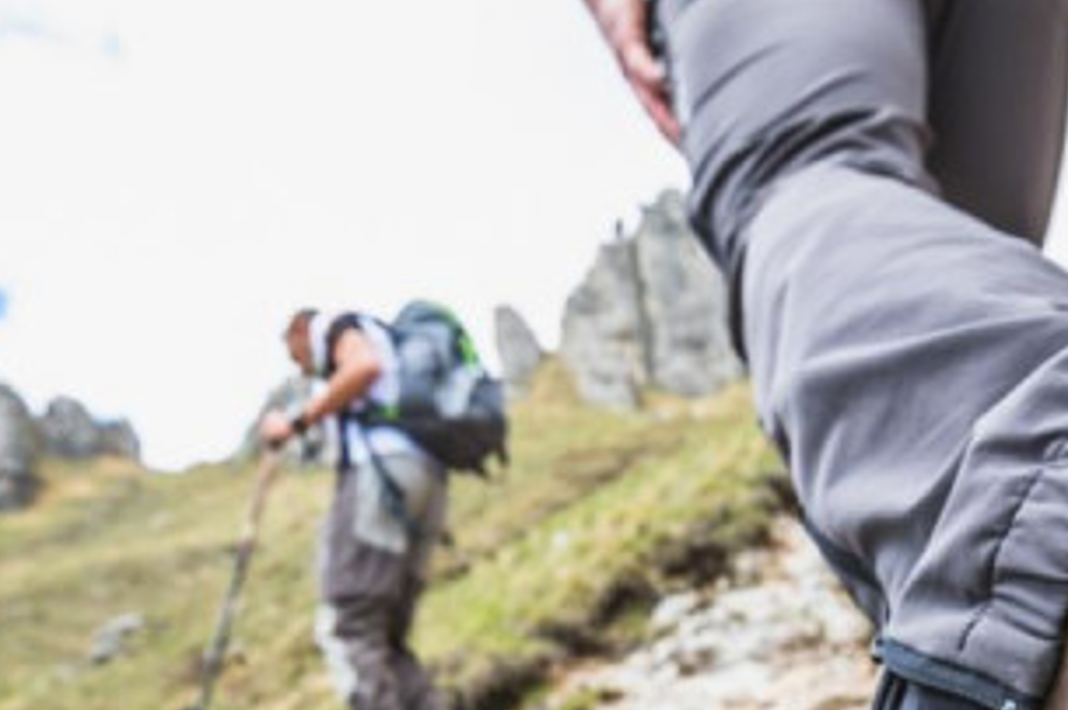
Measured from the camera, the green backpack at [446, 389] is 3.732 m away.
Straight-line distance, the surface at [933, 330] to the green backpack at [446, 389]: 2.809 m.
The photo places the surface at [1024, 536] at a depth of 0.976 m.
